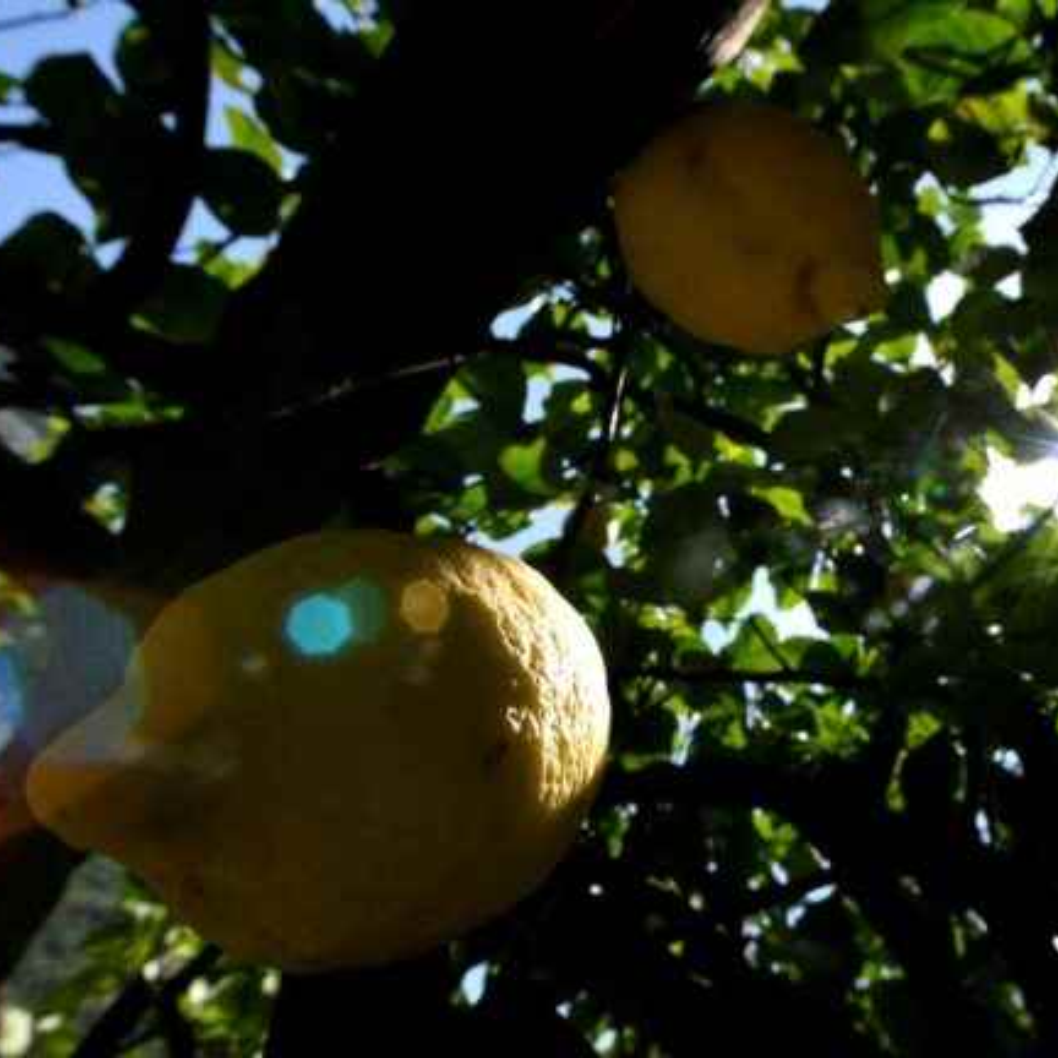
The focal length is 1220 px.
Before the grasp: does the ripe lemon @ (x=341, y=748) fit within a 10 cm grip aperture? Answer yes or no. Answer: yes
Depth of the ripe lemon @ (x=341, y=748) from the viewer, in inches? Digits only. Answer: 7.9
